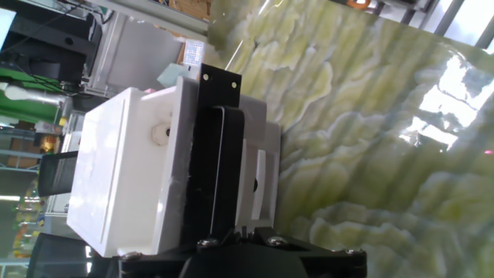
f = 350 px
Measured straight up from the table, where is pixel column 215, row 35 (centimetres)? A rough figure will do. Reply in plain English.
It's 4 cm up.
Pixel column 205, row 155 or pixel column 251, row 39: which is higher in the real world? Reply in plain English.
It's pixel column 205, row 155.
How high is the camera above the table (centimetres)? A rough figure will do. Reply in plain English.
It's 29 cm up.
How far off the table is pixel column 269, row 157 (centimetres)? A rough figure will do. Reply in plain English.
It's 2 cm up.
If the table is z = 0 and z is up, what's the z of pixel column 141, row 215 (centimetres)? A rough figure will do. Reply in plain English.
Its height is 17 cm.
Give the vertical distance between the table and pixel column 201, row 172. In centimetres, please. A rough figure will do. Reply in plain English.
It's 17 cm up.
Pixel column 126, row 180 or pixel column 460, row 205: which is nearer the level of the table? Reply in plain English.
Pixel column 460, row 205 is lower.
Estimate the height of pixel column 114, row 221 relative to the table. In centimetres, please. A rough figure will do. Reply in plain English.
Its height is 19 cm.
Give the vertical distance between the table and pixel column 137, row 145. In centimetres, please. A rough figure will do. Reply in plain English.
Its height is 18 cm.
